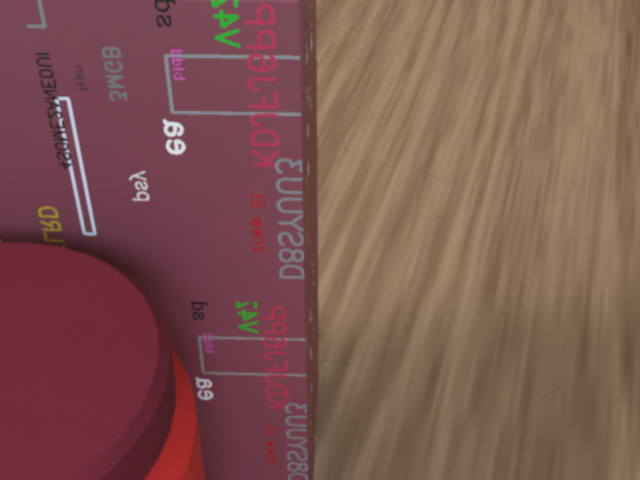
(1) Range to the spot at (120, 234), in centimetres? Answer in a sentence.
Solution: It's 21.2 cm away.
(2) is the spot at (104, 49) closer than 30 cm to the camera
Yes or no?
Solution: yes
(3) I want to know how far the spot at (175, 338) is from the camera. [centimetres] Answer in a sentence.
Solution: The depth is 23.2 cm.
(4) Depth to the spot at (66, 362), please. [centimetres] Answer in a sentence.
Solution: The spot at (66, 362) sits about 17.4 cm away.
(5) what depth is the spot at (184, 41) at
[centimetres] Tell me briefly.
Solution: 18.1 cm or so.
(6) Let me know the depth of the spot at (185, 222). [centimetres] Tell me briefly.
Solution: 20.9 cm.
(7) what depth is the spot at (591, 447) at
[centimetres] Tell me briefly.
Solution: 32.6 cm, roughly.
